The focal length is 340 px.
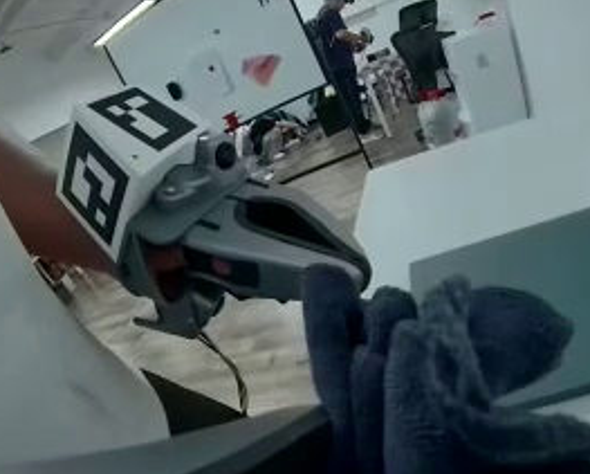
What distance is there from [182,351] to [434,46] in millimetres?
2504

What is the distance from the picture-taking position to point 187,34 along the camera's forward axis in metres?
1.883

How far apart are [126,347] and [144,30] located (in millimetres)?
2040

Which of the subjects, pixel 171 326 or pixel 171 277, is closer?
pixel 171 277

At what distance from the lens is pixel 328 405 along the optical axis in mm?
95

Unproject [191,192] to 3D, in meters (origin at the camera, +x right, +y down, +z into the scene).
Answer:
(-0.062, -0.026, 0.206)

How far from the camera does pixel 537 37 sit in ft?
3.017

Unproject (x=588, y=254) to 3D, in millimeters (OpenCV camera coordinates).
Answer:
(206, 14, 179)

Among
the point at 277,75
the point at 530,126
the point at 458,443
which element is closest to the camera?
the point at 458,443

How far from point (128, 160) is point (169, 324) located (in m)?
0.130

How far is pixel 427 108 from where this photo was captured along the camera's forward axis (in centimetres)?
198.8

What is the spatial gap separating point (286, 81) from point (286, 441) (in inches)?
80.09

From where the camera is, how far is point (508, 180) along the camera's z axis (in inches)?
12.85

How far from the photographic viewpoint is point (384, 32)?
4226 mm

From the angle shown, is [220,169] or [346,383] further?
[220,169]

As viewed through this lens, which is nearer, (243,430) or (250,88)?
(243,430)

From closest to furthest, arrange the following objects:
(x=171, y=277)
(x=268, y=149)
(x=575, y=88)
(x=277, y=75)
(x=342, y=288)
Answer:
(x=342, y=288) → (x=171, y=277) → (x=575, y=88) → (x=277, y=75) → (x=268, y=149)

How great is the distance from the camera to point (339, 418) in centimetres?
9.0

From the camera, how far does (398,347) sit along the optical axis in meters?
0.082

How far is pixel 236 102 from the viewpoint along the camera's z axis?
2008 millimetres

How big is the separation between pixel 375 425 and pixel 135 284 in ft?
0.581

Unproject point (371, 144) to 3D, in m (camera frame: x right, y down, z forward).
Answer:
(0.739, -0.937, 3.279)

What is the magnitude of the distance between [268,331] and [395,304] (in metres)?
1.676
